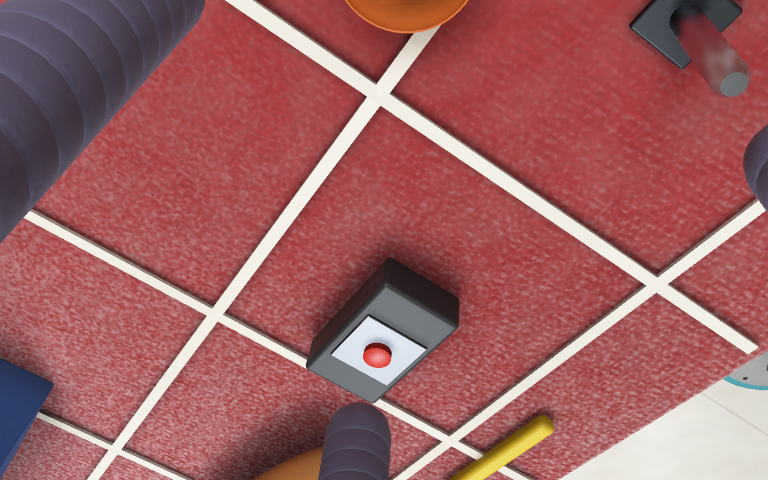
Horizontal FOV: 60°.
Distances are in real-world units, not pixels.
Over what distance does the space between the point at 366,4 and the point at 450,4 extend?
1.81 inches

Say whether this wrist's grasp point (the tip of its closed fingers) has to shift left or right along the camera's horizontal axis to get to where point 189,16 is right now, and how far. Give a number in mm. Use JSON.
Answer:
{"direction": "left", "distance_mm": 40}

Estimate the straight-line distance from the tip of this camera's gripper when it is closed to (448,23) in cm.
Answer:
29.2

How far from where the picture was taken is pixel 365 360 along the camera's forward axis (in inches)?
20.51

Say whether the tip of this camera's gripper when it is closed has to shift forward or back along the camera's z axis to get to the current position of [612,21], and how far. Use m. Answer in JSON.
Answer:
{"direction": "forward", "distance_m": 0.251}

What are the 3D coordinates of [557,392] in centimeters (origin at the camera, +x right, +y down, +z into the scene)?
(15.1, 13.3, 58.3)

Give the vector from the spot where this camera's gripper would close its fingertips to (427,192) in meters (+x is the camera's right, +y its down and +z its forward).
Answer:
(0.020, -0.027, 0.335)

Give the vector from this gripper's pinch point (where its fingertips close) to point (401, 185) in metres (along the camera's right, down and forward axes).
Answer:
(0.002, -0.032, 0.334)

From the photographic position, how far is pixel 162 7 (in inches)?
3.62

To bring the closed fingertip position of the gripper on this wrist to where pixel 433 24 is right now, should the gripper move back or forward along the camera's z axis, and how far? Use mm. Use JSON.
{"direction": "forward", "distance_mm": 220}

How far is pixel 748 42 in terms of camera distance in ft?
1.279

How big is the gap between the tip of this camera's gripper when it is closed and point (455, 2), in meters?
0.252

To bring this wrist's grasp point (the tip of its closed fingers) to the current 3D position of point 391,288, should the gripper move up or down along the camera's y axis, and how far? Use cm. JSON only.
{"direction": "down", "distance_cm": 4.2}

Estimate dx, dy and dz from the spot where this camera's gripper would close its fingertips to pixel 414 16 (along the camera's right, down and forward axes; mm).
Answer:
(7, -118, 232)

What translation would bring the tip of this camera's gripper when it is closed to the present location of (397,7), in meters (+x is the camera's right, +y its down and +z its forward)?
(-0.003, -0.125, 0.239)

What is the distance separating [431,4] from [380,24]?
0.036 m

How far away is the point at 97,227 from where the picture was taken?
20.86 inches

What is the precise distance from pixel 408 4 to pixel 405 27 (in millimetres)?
26

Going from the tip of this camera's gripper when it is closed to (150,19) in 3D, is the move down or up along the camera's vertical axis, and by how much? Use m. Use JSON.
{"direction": "up", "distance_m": 0.023}

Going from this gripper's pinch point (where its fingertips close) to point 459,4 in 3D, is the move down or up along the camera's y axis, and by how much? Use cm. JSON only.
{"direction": "up", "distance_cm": 11.9}
